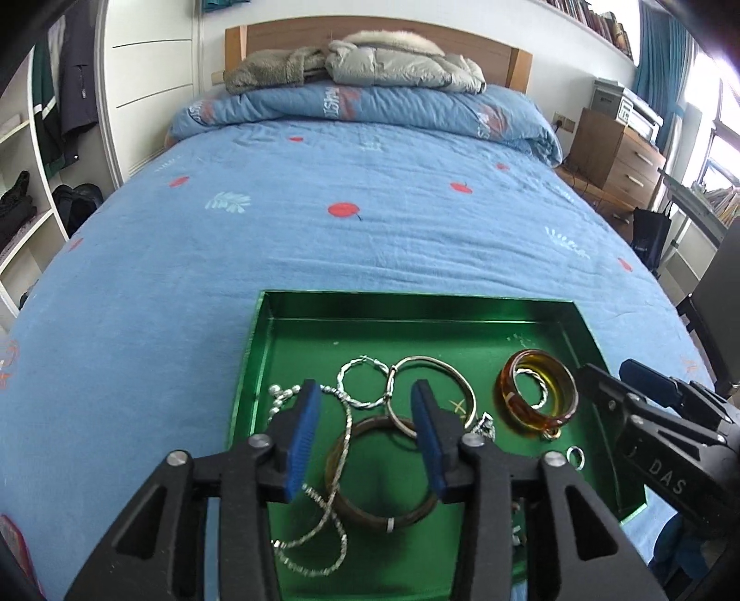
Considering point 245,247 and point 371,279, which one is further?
point 245,247

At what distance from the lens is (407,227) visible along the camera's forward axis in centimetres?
35.1

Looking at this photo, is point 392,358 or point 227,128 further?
point 227,128

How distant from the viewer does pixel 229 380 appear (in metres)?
0.192

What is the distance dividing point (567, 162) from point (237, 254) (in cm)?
181.9

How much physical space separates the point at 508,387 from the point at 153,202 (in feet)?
1.970

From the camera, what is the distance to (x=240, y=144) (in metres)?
0.601

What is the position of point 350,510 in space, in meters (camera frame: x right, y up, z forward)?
(-0.009, -0.114, 0.133)

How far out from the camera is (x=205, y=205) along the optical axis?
36.7 cm

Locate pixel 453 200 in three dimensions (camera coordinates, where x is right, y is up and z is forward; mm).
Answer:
(143, 183, 428)

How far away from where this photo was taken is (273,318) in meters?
0.229

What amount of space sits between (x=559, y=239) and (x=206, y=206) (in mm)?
586

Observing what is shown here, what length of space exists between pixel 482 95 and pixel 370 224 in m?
0.956

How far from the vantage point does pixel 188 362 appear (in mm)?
197

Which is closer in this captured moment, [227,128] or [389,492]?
[389,492]

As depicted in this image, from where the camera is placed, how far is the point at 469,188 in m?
0.479

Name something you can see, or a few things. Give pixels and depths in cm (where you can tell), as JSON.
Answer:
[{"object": "bed cover", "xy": [370, 222], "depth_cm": 35.0}, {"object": "brown bangle", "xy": [379, 504]}, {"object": "window", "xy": [722, 139]}, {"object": "green tray", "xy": [416, 308], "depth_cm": 23.2}]

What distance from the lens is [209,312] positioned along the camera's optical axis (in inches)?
9.18
